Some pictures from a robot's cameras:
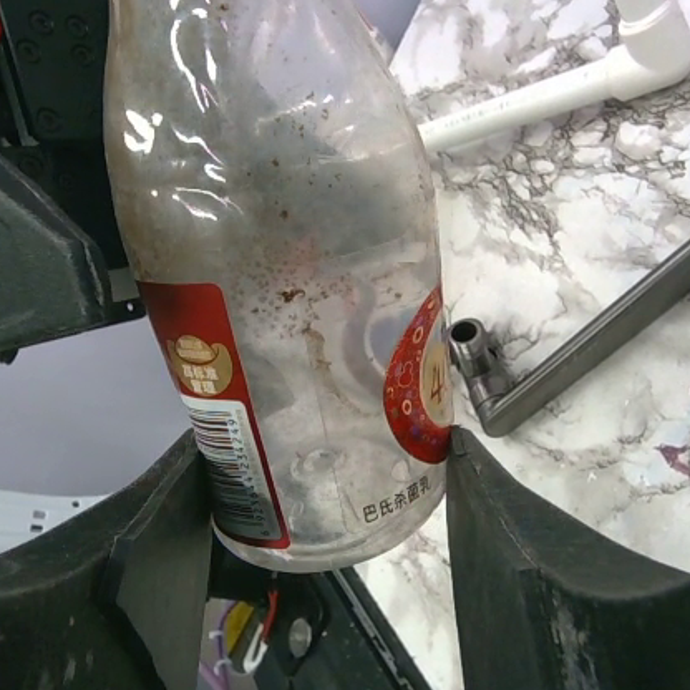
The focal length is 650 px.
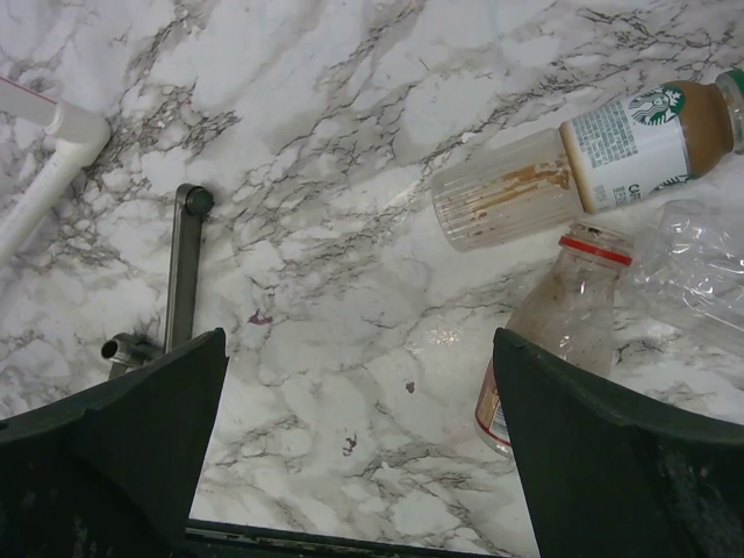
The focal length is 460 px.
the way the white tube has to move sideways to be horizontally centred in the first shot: left.
